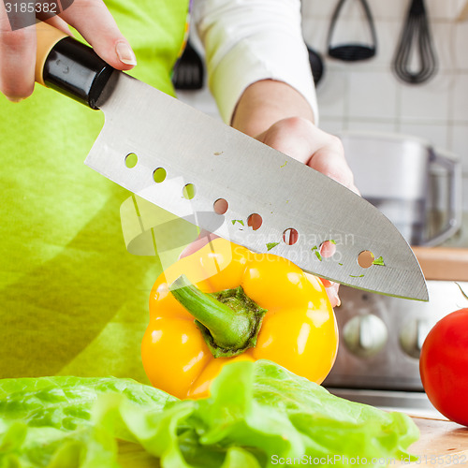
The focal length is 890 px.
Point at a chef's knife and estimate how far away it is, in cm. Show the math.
Position in the image: (226, 175)
Edge pixels: (38, 65), (426, 293)
Size in pixels = sqrt((426 - 38)^2 + (293 - 65)^2) = 450 px
Physical size: about 20.2 cm
Depth = focal length * physical size / size in pixels = 890 * 20.2 / 450 = 40.0 cm
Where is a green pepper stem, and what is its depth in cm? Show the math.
Position in the image: (221, 316)
Edge pixels: (172, 283), (255, 341)
Size in pixels = sqrt((255 - 172)^2 + (341 - 283)^2) = 101 px
Physical size: about 4.6 cm
Depth = focal length * physical size / size in pixels = 890 * 4.6 / 101 = 40.5 cm
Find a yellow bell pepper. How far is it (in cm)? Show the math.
Position in the image: (235, 318)
Edge pixels: (147, 328), (332, 309)
Size in pixels = sqrt((332 - 147)^2 + (328 - 309)^2) = 186 px
Physical size: about 8.7 cm
Depth = focal length * physical size / size in pixels = 890 * 8.7 / 186 = 41.6 cm
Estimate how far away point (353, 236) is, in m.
0.393
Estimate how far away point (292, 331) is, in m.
0.404
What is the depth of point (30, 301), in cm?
49.7
